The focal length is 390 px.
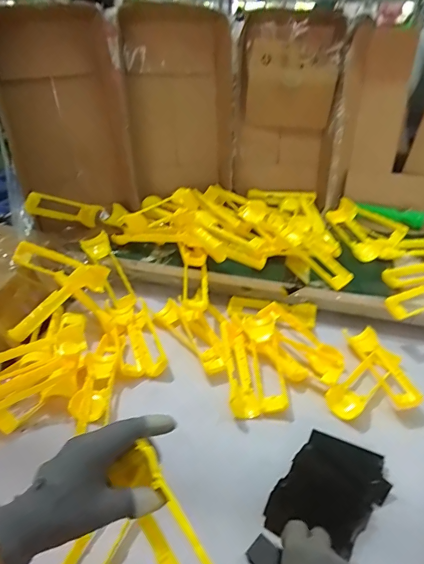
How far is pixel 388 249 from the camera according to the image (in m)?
0.792

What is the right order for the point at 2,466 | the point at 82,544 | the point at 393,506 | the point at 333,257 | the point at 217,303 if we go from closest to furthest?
the point at 82,544
the point at 393,506
the point at 2,466
the point at 333,257
the point at 217,303

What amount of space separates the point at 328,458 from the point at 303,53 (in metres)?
0.807

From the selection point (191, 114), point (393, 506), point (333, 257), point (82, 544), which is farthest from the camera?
point (191, 114)

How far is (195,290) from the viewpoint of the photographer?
0.793 meters

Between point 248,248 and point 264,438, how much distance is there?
1.191 ft

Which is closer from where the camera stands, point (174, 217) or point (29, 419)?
point (29, 419)

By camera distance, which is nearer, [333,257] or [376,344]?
[376,344]

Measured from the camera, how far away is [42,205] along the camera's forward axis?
2.586 feet

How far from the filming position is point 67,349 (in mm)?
611

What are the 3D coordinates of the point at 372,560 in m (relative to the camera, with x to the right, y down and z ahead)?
(0.174, 0.303, 0.423)

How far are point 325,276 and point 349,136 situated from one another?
1.301ft

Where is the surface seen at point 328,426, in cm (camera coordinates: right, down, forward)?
(16.8, 20.9, 56.2)

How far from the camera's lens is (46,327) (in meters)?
0.707

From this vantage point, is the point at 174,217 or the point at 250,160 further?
the point at 250,160

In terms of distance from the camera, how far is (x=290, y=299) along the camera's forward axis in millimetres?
735

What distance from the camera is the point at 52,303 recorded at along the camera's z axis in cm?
68.1

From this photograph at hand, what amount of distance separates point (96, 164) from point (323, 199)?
1.806ft

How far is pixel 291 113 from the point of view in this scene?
930 millimetres

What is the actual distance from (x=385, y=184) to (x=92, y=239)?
68.4 cm

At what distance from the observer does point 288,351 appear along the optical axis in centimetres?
66.8

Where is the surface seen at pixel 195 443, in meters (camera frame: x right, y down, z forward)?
(-0.023, 0.231, 0.557)
